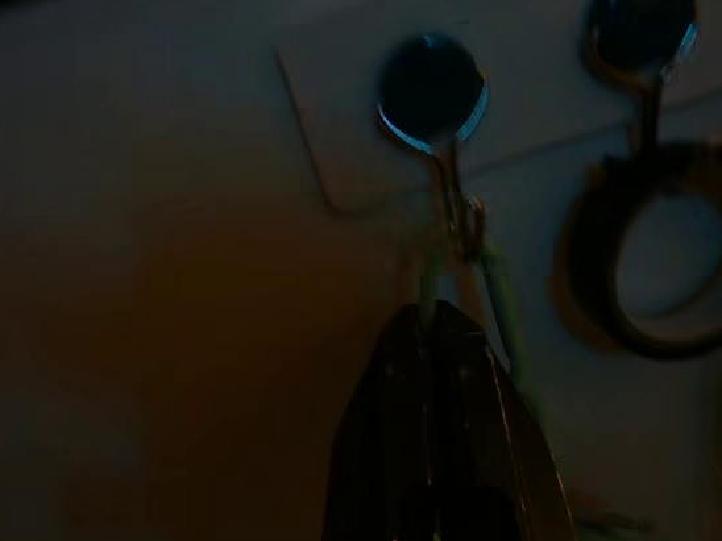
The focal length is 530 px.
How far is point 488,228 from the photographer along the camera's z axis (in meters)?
0.103

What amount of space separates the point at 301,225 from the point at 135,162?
3.3cm

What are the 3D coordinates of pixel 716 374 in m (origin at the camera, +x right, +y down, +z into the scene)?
(0.078, 0.023, 0.112)

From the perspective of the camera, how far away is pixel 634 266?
0.344 ft

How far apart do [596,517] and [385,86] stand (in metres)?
0.107

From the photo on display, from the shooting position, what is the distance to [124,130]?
97 millimetres

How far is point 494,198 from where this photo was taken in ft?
0.332

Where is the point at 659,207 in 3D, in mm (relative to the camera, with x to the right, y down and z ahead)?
(60, -13, 102)

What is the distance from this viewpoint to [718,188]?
0.099 m

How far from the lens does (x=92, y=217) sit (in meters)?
0.102

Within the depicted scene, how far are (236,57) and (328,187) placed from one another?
1.12 inches

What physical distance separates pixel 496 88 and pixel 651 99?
0.099 feet

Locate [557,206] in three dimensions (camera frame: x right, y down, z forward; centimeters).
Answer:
(3.9, -1.3, 10.2)

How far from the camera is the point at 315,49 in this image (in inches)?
3.67

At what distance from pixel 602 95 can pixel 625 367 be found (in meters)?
0.058

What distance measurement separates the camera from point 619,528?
121 millimetres

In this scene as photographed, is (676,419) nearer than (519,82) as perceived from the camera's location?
No

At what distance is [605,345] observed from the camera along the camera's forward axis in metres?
0.110

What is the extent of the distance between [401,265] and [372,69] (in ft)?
0.123

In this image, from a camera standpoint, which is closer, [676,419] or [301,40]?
[301,40]
